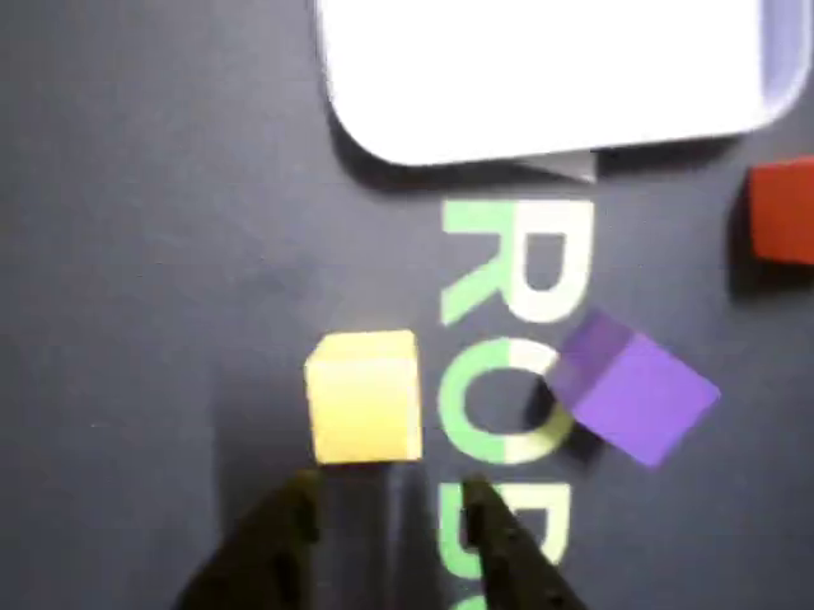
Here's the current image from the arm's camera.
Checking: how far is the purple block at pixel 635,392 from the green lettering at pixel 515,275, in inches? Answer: About 1.9 in
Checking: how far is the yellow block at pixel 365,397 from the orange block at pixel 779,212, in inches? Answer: About 5.1 in
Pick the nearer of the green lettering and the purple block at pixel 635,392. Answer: The purple block
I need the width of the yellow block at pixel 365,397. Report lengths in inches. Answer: About 1.2 in
